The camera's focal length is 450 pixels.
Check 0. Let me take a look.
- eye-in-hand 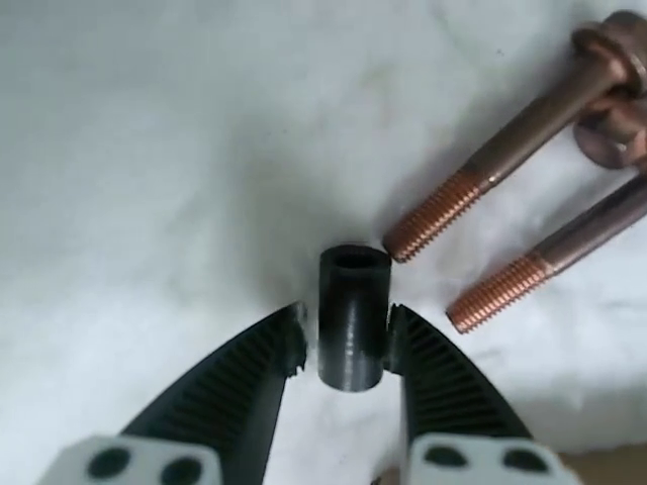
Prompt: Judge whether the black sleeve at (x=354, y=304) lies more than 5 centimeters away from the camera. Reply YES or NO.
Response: YES

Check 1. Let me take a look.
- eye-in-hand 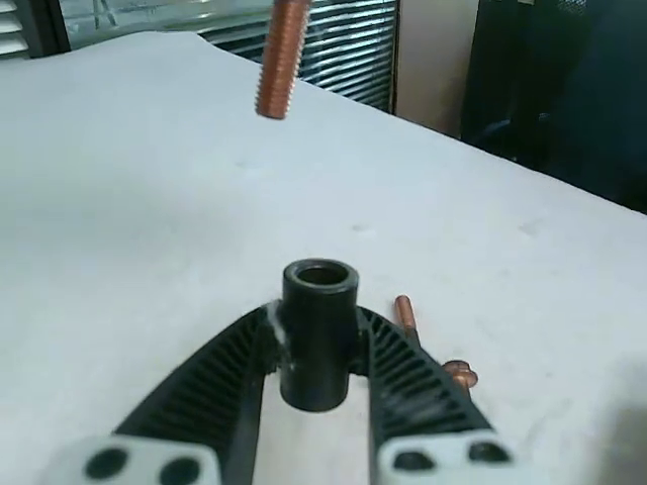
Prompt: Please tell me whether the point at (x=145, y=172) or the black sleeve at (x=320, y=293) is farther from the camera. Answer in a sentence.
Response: It's the point at (x=145, y=172).

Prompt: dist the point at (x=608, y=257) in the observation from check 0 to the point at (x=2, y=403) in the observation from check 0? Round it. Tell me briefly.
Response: Estimated: 18 centimeters.

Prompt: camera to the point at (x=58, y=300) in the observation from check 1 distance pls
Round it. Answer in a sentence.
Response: Its depth is about 26 centimeters.

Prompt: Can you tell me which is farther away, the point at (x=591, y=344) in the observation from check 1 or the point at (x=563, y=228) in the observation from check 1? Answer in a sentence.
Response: The point at (x=563, y=228) in the observation from check 1 is more distant.

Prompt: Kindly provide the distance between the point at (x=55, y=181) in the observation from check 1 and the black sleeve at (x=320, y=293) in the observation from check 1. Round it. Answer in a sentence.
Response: They're about 32 centimeters apart.

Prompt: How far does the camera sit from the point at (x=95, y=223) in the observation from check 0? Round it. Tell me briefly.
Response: Maybe 11 centimeters.

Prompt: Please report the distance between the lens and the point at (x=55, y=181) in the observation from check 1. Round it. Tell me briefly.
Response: About 35 centimeters.

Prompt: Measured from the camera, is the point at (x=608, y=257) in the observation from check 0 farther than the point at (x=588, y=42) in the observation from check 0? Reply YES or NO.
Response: YES

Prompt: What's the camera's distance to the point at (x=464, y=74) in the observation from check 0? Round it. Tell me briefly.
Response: About 11 centimeters.

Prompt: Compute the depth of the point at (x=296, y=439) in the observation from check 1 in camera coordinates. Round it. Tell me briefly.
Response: Approximately 21 centimeters.

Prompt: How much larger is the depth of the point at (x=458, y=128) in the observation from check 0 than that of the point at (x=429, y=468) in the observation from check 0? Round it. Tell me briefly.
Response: Looks like 5 centimeters.

